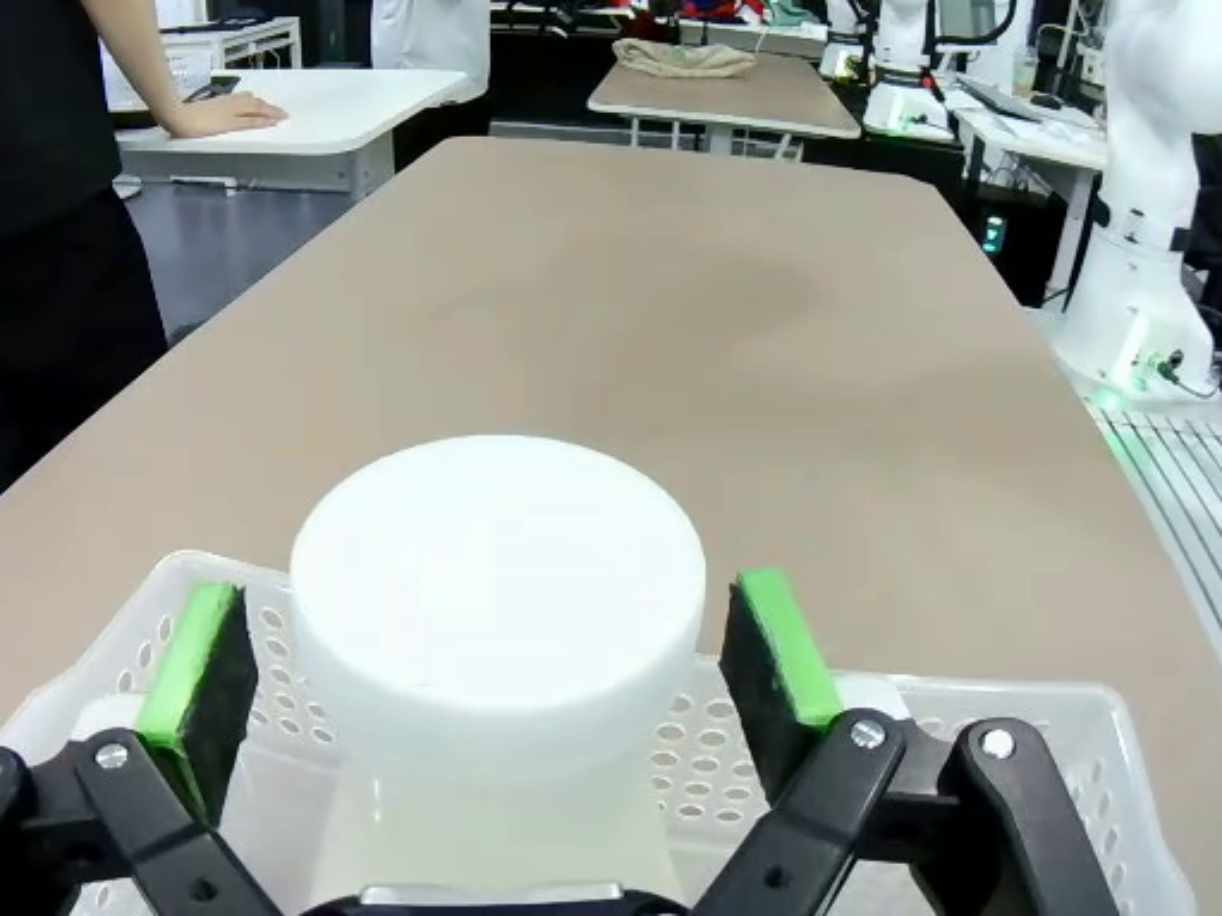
- How wide should I open the fingers to get around the white cap seen at 498,591?
- roughly 5.2 centimeters
- Quick check: how far is the white basket seen at 699,761 from the white cap seen at 498,591?
- roughly 15.4 centimeters
- What distance is the white basket from the camera at?
- roughly 22.2 centimeters
